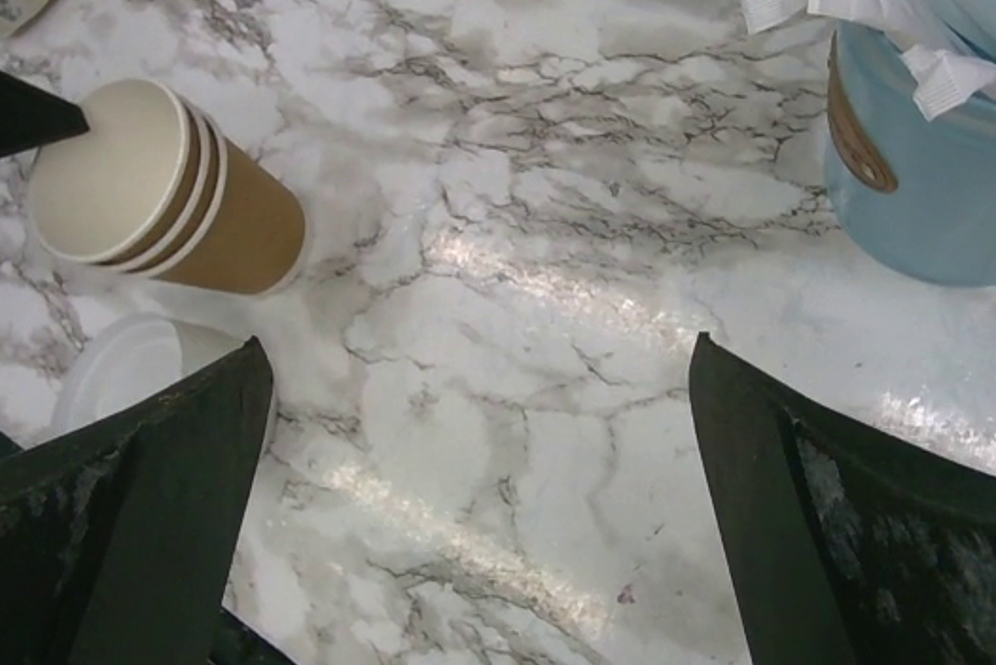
Operator: If the camera were focused on the light-blue cup at (979, 196), would switching to the paper cup at (105, 190) mean focusing farther away?
Robot: yes
Operator: If I draw an arrow from the gripper to the paper cup at (105, 190), does it point right or left?
Robot: left
Operator: With a barrier placed midway between the light-blue cup at (979, 196) and the paper cup at (105, 190), which side of it in the image, right or left, would the arm reach to grab the paper cup at (105, 190)?
Robot: left
Operator: Is the light-blue cup at (979, 196) less or more of a hazard to an arm working on the right side of the view than to one on the left?
Robot: more
Operator: Would the camera flash's light be stronger by the time it reached the light-blue cup at (979, 196) than at the paper cup at (105, 190)?
Robot: yes
